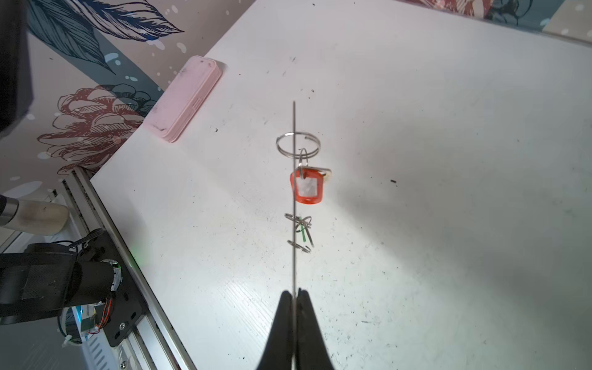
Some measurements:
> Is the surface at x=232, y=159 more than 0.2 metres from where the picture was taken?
yes
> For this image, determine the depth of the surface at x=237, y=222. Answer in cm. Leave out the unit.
35.8
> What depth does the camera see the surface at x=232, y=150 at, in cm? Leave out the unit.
41.1
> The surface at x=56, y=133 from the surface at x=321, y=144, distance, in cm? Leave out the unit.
58.5
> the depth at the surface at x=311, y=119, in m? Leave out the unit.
0.390
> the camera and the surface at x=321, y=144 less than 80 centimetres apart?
yes
